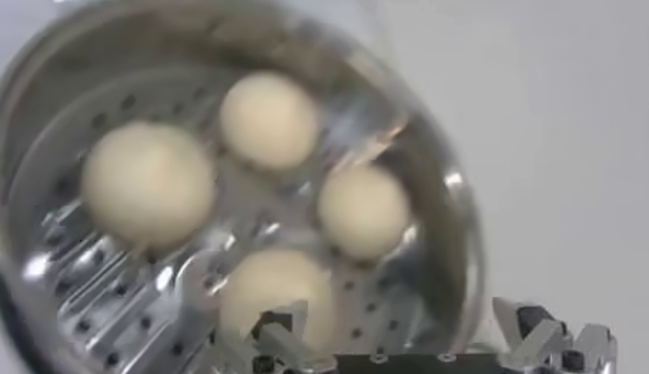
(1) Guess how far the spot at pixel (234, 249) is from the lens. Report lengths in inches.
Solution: 12.9 inches from the camera.
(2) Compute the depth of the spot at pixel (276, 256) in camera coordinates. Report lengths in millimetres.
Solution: Around 302 millimetres.
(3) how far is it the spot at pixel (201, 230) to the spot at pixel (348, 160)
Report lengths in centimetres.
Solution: They're about 12.6 centimetres apart.
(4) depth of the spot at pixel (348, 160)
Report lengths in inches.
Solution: Approximately 15.0 inches.
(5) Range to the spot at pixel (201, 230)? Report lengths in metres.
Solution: Roughly 0.324 metres from the viewpoint.
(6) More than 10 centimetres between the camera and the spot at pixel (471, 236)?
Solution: Yes.
